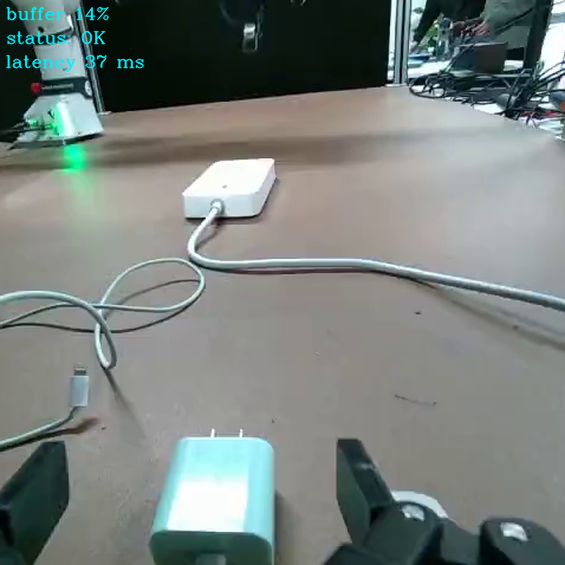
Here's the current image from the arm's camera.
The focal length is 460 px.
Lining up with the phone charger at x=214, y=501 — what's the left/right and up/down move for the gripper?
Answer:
right by 0.3 cm, down by 2.3 cm
